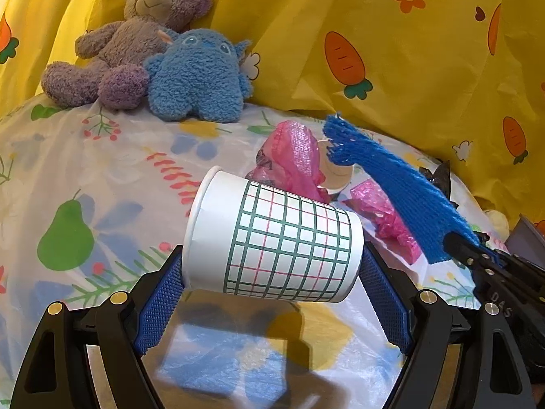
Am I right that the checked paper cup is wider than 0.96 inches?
yes
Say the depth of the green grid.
4 inches
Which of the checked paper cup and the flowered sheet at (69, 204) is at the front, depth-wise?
the checked paper cup
